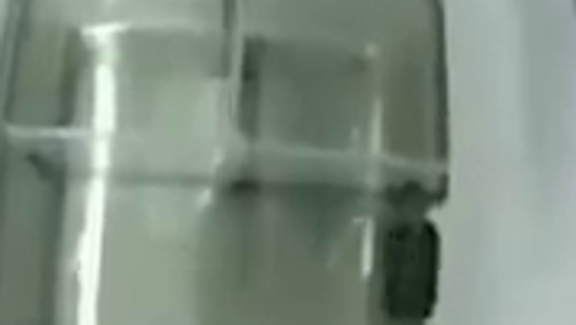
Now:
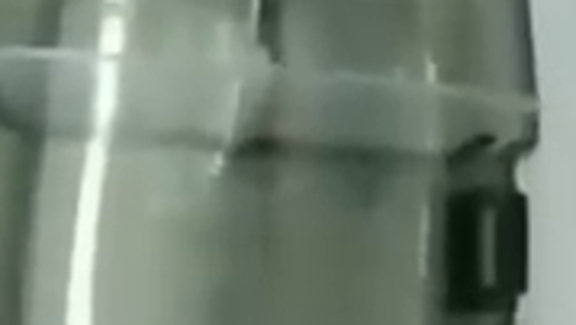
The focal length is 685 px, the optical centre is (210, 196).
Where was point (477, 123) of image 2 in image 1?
[407, 176]
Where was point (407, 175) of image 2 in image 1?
[356, 206]
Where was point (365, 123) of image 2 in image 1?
[323, 175]
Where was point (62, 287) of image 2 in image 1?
[83, 293]
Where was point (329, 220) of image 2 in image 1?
[293, 242]
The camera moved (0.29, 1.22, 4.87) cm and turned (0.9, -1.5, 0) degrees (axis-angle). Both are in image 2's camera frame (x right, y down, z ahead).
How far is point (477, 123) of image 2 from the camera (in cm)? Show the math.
Same point in image 1: (407, 176)
Lens distortion: too large to triangulate
Depth ~ 13.3 cm
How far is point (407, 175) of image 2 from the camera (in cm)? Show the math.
Same point in image 1: (356, 206)
Lens distortion: too large to triangulate
Depth ~ 16.8 cm
